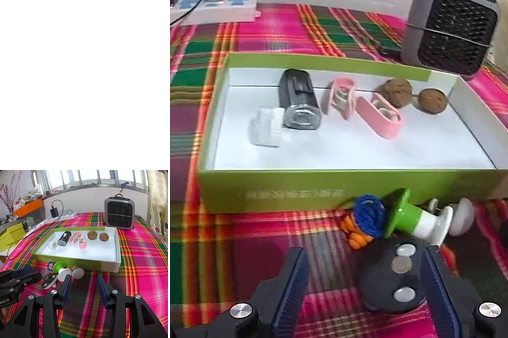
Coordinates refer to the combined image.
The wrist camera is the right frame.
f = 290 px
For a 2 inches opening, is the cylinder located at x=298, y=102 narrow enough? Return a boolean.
true
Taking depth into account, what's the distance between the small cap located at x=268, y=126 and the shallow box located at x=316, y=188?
2.4 inches
